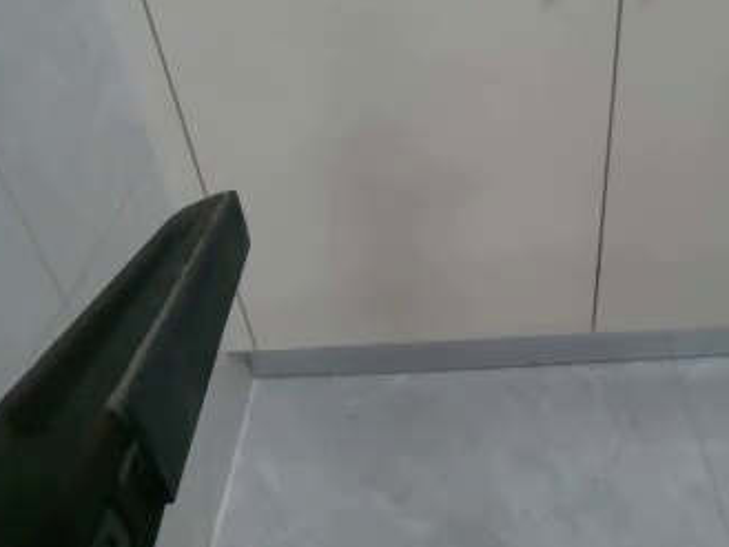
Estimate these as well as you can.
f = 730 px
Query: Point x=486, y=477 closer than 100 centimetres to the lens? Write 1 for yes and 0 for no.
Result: 1
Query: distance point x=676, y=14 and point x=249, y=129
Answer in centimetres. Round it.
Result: About 39 centimetres apart.
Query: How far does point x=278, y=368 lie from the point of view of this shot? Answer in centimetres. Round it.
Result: Approximately 96 centimetres.
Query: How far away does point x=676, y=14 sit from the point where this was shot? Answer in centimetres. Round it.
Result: Roughly 57 centimetres from the viewpoint.
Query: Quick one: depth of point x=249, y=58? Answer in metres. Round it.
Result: Maybe 0.64 metres.
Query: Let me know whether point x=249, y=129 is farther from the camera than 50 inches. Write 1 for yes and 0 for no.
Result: 0
